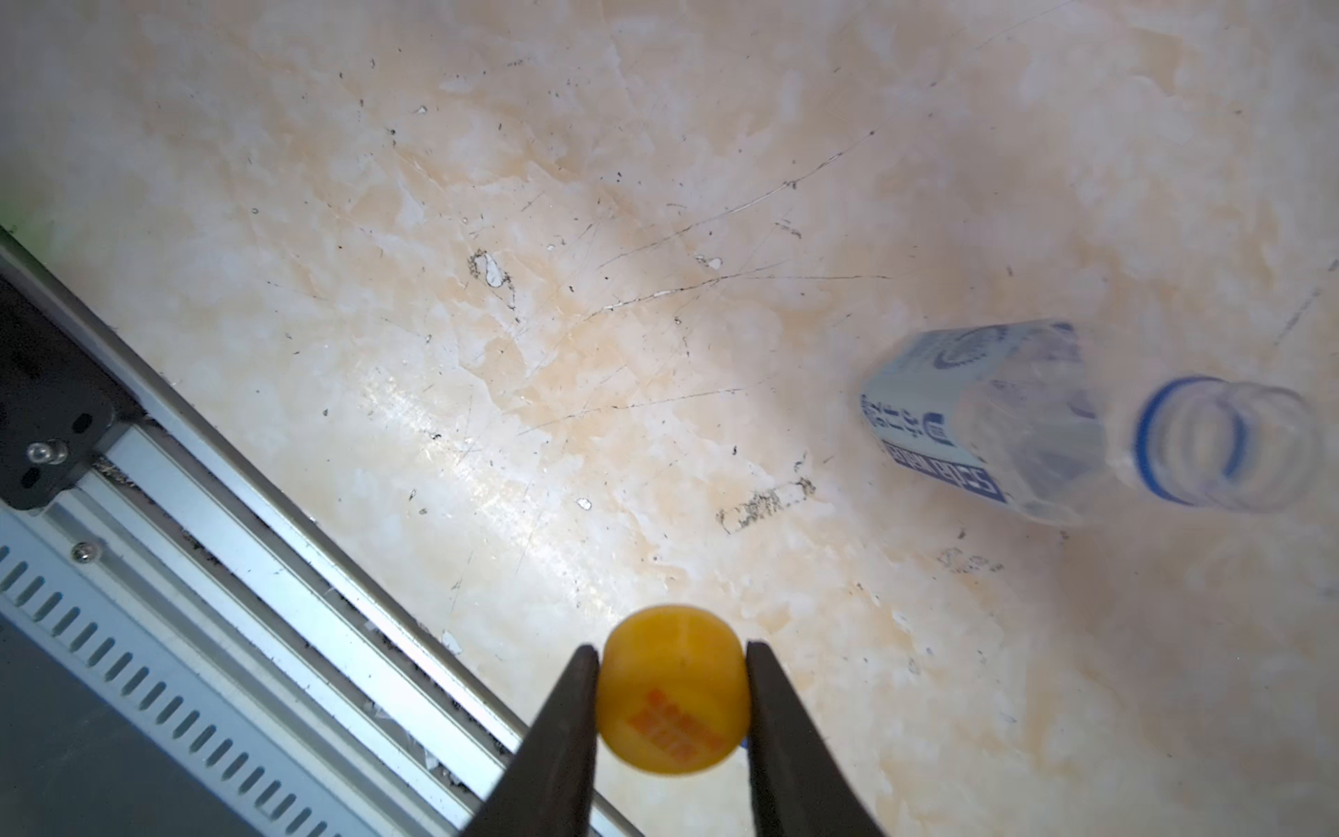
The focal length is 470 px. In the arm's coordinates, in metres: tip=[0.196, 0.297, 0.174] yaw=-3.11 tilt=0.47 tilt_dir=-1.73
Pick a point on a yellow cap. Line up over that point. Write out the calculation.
Yellow cap: at (674, 707)
Where the gripper would land: (677, 679)
Offset right in the image ≈ -0.002 m
Offset up in the image ≈ 0.002 m
Image right, in the arm's axes = (cos(yaw), sin(yaw)) = (cos(-3.11), sin(-3.11)) = (-1.000, -0.032)
Image up, in the arm's axes = (-sin(yaw), cos(yaw)) = (0.032, -1.000)
Move = offset right * image right + offset up * image up = -0.002 * (-1.000, -0.032) + 0.002 * (0.032, -1.000) = (0.002, -0.002) m
Goal = tip + move = (0.196, 0.297) + (0.002, -0.002) = (0.198, 0.295) m
Distance to move = sqrt(0.002^2 + (-0.002)^2) = 0.003 m
Lined up to begin with (within 0.02 m)? 0.003 < 0.02, so yes
